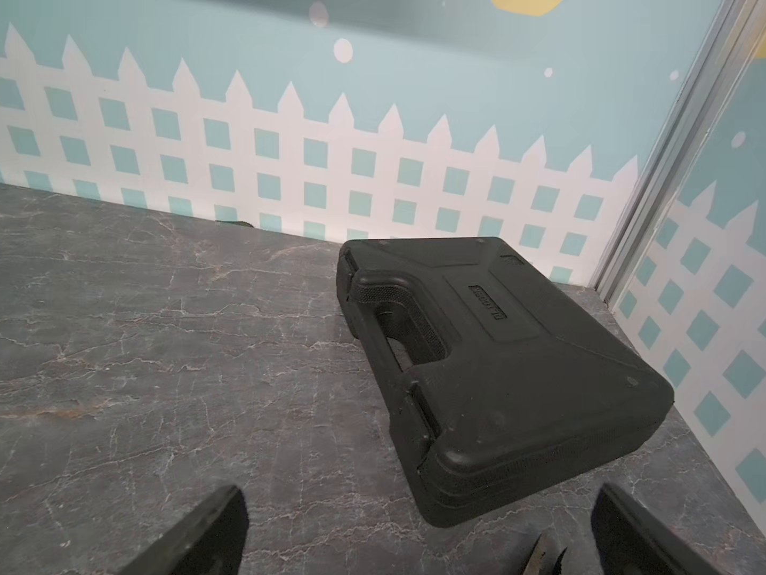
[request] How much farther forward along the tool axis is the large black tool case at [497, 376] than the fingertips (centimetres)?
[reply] 12.4
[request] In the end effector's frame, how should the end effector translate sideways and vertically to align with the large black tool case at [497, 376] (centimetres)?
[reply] 4.8 right, 4.8 down
